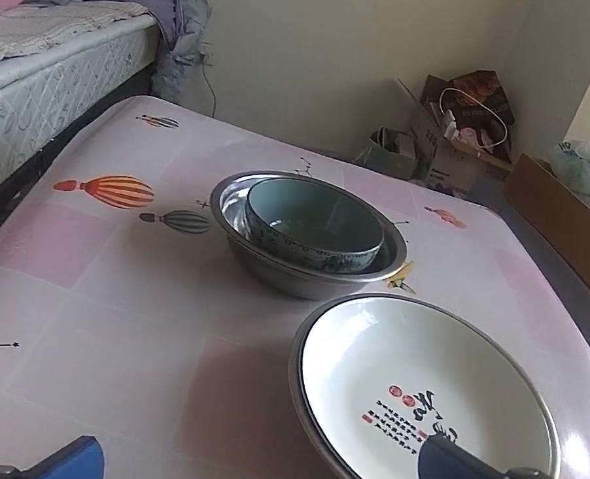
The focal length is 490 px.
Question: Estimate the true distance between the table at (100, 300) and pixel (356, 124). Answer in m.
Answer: 1.778

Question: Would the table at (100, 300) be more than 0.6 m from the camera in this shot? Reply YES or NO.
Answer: NO

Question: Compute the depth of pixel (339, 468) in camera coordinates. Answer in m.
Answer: 0.224

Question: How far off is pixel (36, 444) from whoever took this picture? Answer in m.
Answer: 0.215

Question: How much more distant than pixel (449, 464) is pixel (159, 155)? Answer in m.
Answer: 0.426

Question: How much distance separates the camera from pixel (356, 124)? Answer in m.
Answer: 1.977

